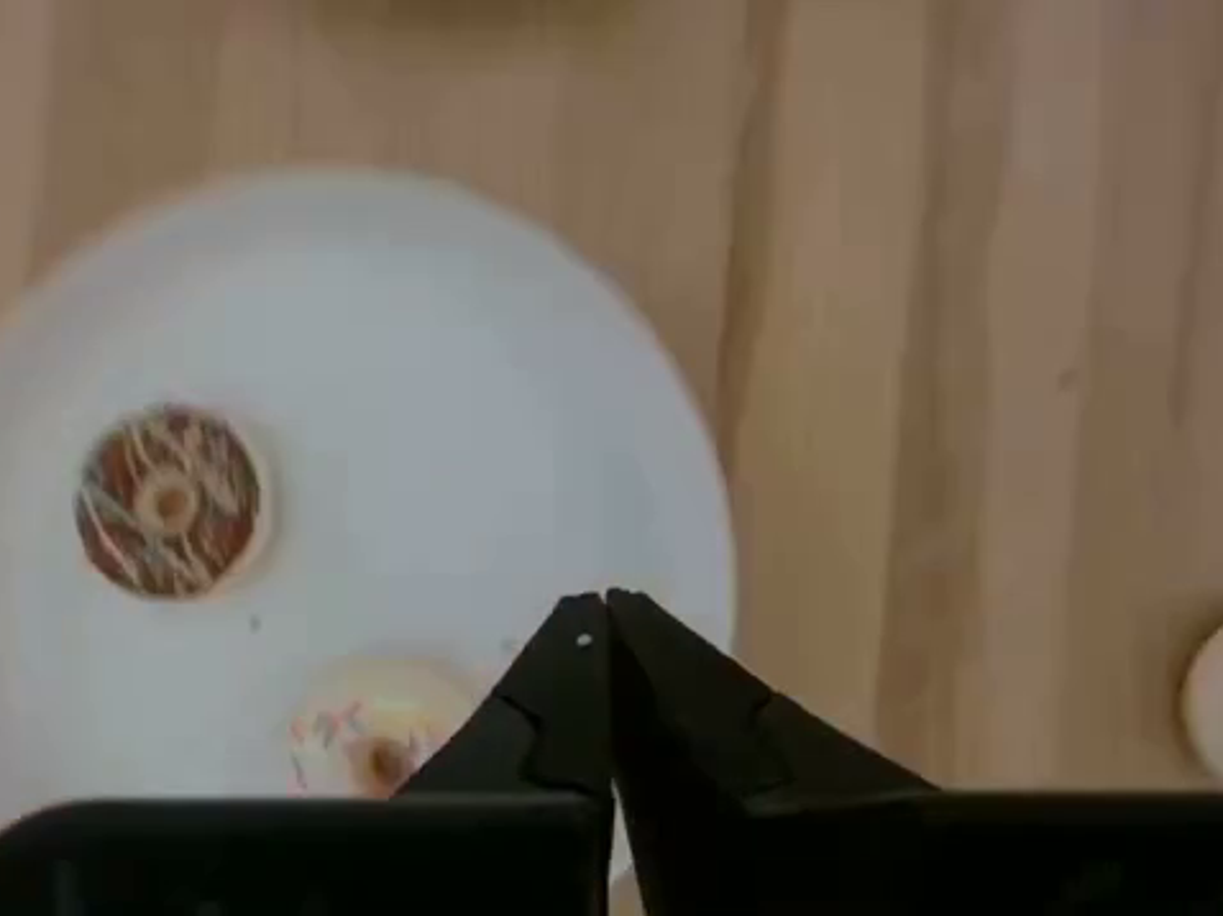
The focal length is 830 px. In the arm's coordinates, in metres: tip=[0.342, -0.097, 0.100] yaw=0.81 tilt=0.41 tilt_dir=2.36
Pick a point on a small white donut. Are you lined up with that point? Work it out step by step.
Small white donut: pixel (364, 730)
Where the gripper would land: (555, 570)
Offset right in the image ≈ -0.048 m
Offset up in the image ≈ -0.039 m
Image right, in the arm's axes = (cos(yaw), sin(yaw)) = (cos(0.81), sin(0.81)) = (0.689, 0.724)
Image up, in the arm's axes = (-sin(yaw), cos(yaw)) = (-0.724, 0.689)
Move = offset right × image right + offset up × image up = -0.048 × (0.689, 0.724) + (-0.039) × (-0.724, 0.689) = (-0.005, -0.062) m
Goal = tip + move = (0.342, -0.097) + (-0.005, -0.062) = (0.337, -0.159) m
Length of the move = √((-0.005)² + (-0.062)²) = 0.062 m
Lined up (within 0.02 m)? 0.062 ≥ 0.02, so no
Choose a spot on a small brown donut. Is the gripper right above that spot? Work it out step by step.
Small brown donut: pixel (170, 502)
Where the gripper would land: (555, 570)
Offset right in the image ≈ -0.094 m
Offset up in the image ≈ 0.017 m
Image right, in the arm's axes = (cos(yaw), sin(yaw)) = (cos(0.81), sin(0.81)) = (0.689, 0.724)
Image up, in the arm's axes = (-sin(yaw), cos(yaw)) = (-0.724, 0.689)
Move = offset right × image right + offset up × image up = -0.094 × (0.689, 0.724) + 0.017 × (-0.724, 0.689) = (-0.077, -0.056) m
Goal = tip + move = (0.342, -0.097) + (-0.077, -0.056) = (0.265, -0.153) m
Length of the move = √((-0.077)² + (-0.056)²) = 0.095 m
Lined up (within 0.02 m)? 0.095 ≥ 0.02, so no
